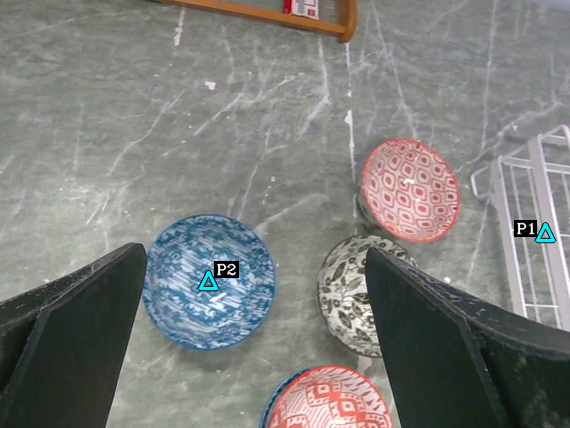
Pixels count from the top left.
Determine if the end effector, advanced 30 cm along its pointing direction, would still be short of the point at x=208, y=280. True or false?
false

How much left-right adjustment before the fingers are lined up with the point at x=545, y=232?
To line the gripper up with the point at x=545, y=232, it needs to move 29.4 cm to the right.

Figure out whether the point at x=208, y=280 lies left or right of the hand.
To bring the tool in line with the point at x=208, y=280, nudge it left.

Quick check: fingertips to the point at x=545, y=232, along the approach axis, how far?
To be level with the point at x=545, y=232, the gripper must still advance 16.3 cm.

